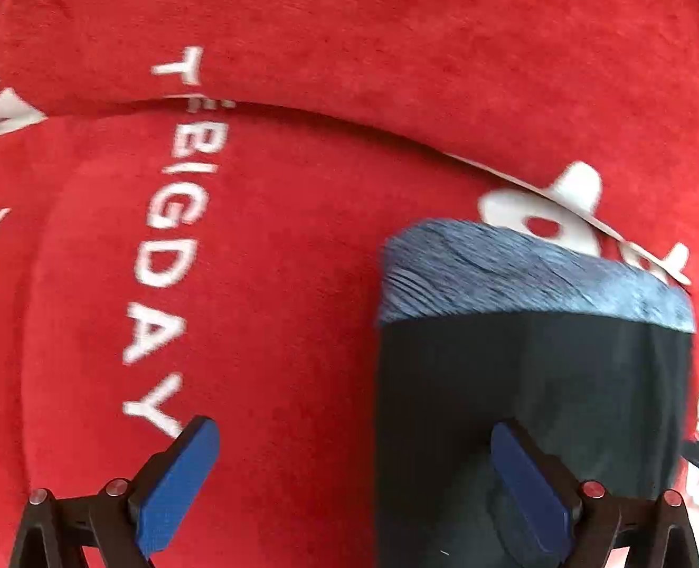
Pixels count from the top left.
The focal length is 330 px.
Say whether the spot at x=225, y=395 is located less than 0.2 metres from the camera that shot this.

yes

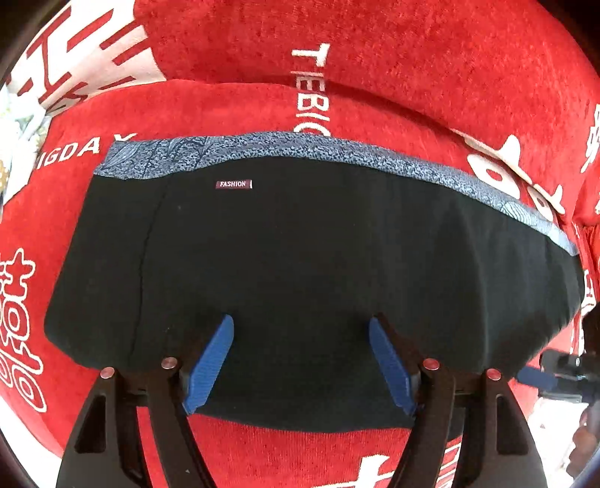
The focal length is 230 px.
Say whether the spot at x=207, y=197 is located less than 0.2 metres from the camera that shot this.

yes

